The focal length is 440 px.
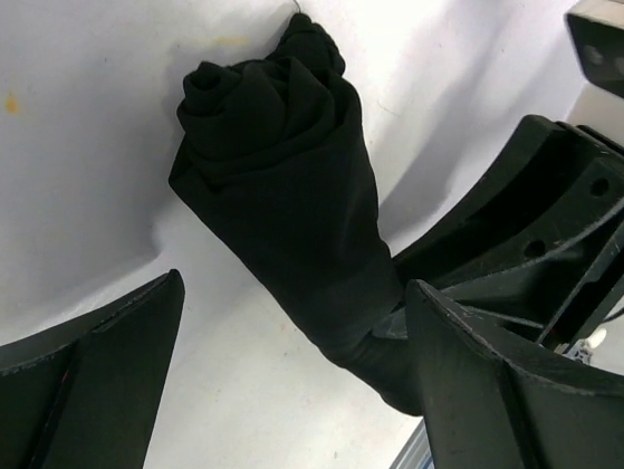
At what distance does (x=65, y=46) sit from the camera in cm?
11.9

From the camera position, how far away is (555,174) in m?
0.201

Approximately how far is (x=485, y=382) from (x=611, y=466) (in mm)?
30

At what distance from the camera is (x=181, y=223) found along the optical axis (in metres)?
0.163

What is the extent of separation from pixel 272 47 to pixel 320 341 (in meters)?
0.120

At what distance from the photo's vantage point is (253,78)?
13.4 centimetres

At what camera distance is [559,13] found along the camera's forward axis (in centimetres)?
31.2

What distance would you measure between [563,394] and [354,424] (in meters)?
0.285

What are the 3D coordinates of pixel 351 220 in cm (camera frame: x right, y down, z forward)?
(1.4, -0.5, 16.0)

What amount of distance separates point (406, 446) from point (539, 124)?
0.317 m

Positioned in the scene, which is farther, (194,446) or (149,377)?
(194,446)

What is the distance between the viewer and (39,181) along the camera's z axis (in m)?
0.126

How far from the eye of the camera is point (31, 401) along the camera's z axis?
0.229 ft

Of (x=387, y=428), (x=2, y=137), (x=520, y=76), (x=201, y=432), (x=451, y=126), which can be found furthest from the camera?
(x=387, y=428)

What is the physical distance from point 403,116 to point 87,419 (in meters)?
0.199

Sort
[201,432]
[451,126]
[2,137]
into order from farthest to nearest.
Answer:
[451,126]
[201,432]
[2,137]

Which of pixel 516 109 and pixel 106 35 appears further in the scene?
pixel 516 109

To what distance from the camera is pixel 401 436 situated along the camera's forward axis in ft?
1.264

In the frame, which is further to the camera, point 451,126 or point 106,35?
point 451,126

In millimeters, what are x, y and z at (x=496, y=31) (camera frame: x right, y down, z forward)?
(112, -123, 264)

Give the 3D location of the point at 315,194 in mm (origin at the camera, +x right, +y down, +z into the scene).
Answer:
(1, -13, 147)

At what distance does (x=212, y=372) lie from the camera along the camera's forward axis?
20.1 cm

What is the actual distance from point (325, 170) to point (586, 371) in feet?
0.305
